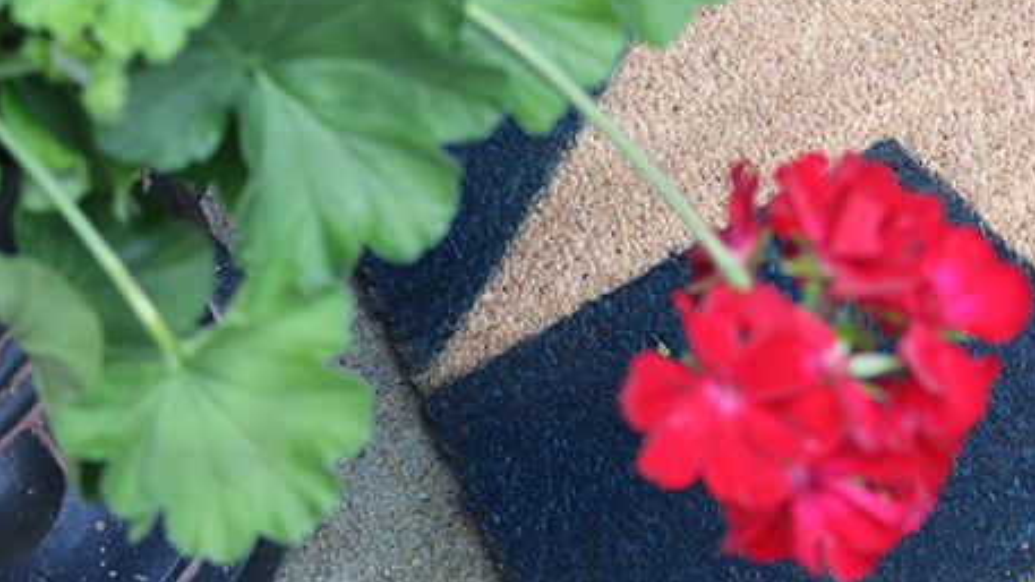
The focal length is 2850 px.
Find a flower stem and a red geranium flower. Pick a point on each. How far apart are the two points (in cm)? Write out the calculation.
Flower stem: pixel (617, 141), depth ≈ 72.0 cm
Red geranium flower: pixel (805, 363), depth ≈ 67.4 cm
Difference in the image plane ≈ 7.1 cm
Depth difference = 72.0 - 67.4 = 4.6 cm
Distance = √(difference in the image plane² + depth difference²) = √(7.1² + 4.6²) = 8.5 cm
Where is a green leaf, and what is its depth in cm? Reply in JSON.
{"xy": [327, 98], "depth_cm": 69.5}
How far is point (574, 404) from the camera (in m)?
1.152
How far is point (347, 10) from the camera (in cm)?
68.4
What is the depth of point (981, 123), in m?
1.179
